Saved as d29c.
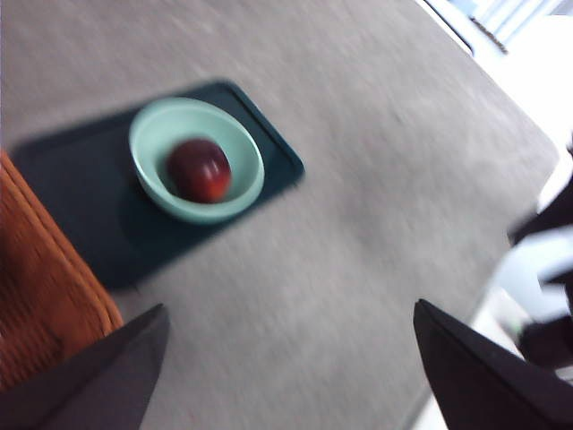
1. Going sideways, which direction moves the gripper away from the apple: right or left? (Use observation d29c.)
Right.
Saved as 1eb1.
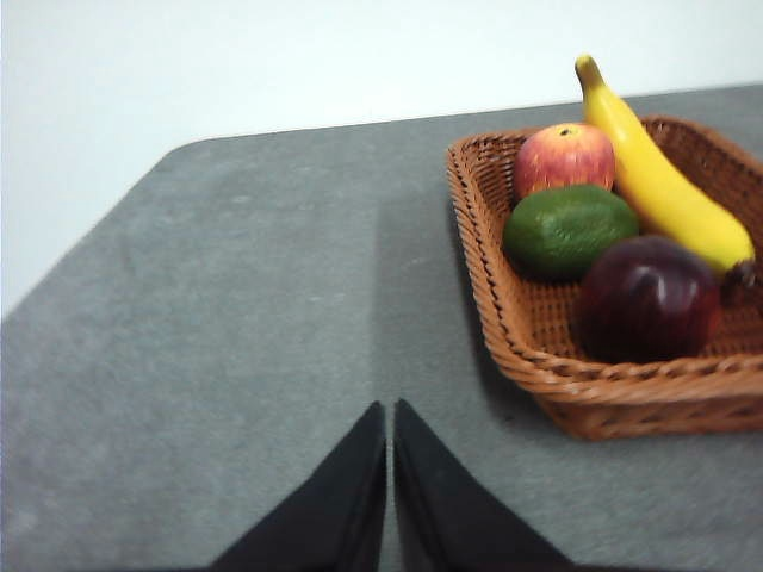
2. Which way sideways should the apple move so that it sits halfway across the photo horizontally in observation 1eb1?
Left.
